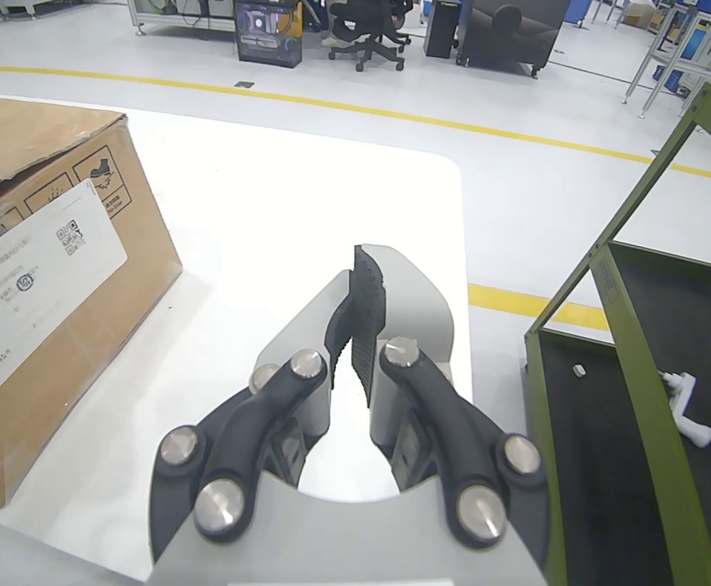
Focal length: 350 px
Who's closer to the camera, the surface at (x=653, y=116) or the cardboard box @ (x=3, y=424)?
The cardboard box @ (x=3, y=424).
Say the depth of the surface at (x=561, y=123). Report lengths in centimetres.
Approx. 225.8 centimetres.
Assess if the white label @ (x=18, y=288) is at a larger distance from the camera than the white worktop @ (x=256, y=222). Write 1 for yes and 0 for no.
0
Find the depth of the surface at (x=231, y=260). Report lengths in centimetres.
Approx. 38.2 centimetres.
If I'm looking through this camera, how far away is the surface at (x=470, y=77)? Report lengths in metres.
Approx. 2.706 metres.
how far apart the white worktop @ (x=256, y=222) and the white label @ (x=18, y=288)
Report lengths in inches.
Approx. 10.0 inches.
